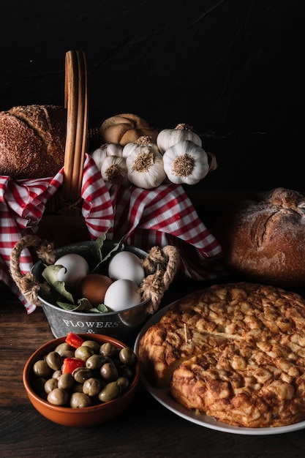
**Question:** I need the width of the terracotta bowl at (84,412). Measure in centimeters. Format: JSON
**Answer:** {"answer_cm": 13.6}

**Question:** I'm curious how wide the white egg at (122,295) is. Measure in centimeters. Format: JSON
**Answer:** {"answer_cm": 4.1}

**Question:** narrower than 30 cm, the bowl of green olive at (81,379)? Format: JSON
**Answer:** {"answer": true}

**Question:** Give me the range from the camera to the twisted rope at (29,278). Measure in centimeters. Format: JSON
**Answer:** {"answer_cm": 125.7}

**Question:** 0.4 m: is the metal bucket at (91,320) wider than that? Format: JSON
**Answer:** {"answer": false}

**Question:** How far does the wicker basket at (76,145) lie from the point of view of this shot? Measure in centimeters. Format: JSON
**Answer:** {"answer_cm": 130.9}

